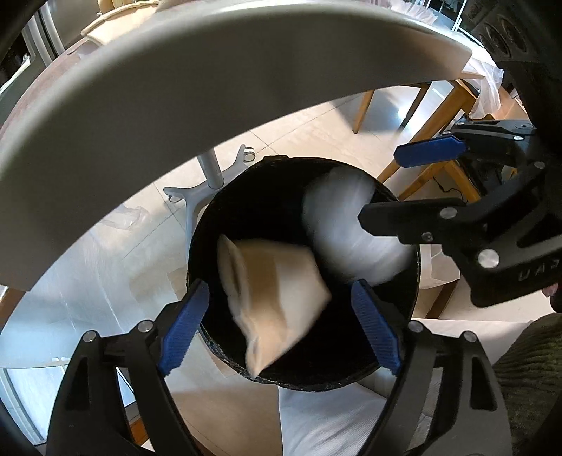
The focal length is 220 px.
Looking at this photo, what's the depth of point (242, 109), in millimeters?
Maybe 53 mm.
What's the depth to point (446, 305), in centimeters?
Somewhere near 69 cm.
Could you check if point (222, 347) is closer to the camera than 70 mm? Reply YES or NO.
NO
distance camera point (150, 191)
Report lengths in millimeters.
It's about 945 mm away.
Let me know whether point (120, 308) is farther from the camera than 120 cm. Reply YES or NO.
NO
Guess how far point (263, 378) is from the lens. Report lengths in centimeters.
15 cm or so.
